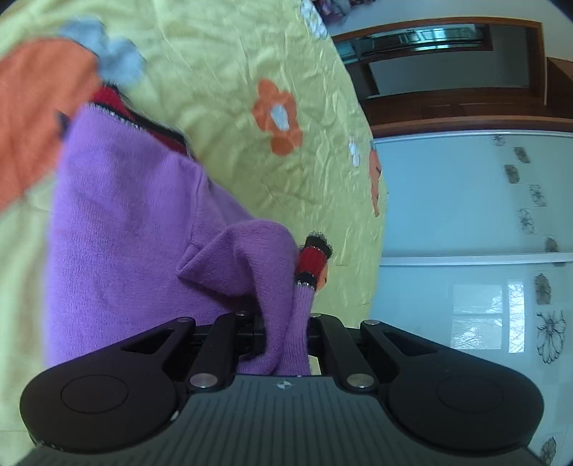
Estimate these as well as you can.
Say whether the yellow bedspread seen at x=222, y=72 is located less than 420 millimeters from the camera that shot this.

Yes.

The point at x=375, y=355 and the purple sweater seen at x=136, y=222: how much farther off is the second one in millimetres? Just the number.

59

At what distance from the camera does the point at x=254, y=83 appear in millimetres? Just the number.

254

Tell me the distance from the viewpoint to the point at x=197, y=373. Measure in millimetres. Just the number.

64

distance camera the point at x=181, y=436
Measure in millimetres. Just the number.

41

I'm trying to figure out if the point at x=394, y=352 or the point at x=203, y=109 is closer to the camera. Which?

point at x=394, y=352

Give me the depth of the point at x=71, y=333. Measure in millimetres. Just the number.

98

